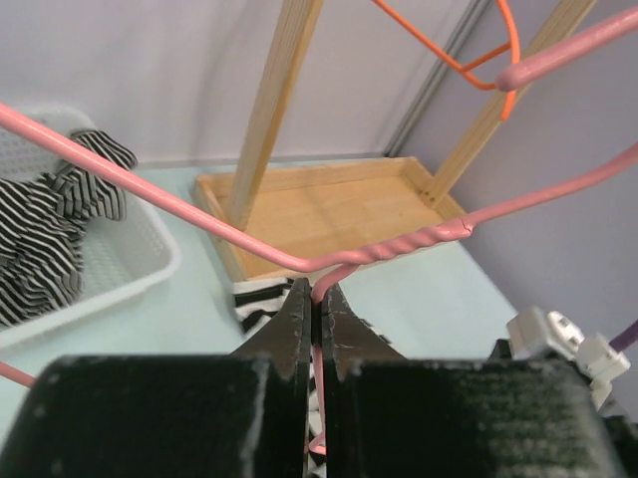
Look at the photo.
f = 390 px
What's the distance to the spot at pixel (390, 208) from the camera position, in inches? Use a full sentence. The camera is separated from the spot at pixel (390, 208) by 35 in.
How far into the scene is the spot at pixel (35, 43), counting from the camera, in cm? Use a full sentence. The spot at pixel (35, 43) appears at a camera distance of 51 cm.
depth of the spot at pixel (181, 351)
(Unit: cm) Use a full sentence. The spot at pixel (181, 351) is at a depth of 51 cm.
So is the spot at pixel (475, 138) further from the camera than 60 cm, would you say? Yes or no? Yes
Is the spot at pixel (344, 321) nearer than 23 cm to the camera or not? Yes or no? Yes
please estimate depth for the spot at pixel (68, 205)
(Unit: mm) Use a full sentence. In camera coordinates, the spot at pixel (68, 205) has a depth of 493 mm.
